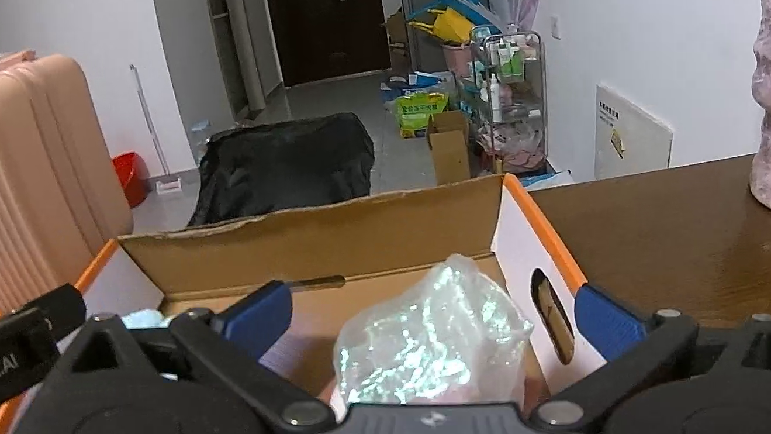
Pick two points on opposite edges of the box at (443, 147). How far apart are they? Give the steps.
True span ~ 17.1 cm
Edges: (430, 149), (467, 146)
Span in the image = sqrt((467 - 430)**2 + (149 - 146)**2) = 37 px
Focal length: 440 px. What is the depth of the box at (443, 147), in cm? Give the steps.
Depth = focal length * true span / span in the image = 440 * 17.1 / 37 = 203.4 cm
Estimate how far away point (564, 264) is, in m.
0.21
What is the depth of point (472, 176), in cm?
210.1
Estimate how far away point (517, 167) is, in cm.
199.4
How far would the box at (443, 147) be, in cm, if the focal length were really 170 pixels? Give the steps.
Depth = focal length * true span / span in the image = 170 * 17.1 / 37 = 78.6 cm
